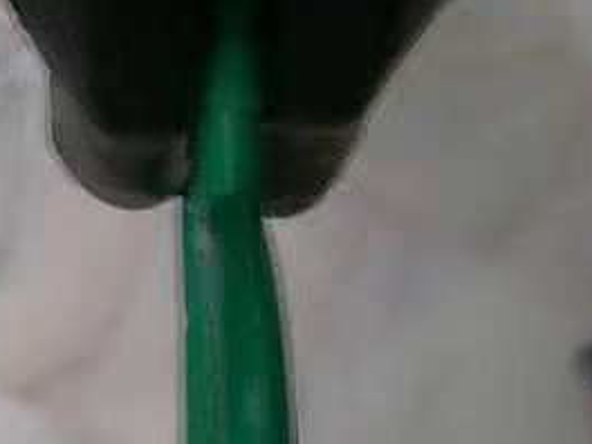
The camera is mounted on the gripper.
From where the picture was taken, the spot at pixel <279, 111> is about 7.2 cm away.
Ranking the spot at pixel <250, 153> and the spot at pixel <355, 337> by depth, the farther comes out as the spot at pixel <355, 337>.
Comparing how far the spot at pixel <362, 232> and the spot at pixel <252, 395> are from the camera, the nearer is the spot at pixel <252, 395>.
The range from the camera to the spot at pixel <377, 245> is 64.7 cm.
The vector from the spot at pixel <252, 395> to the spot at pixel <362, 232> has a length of 58.2 cm.
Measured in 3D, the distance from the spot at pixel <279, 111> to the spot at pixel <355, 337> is 59.2 cm.
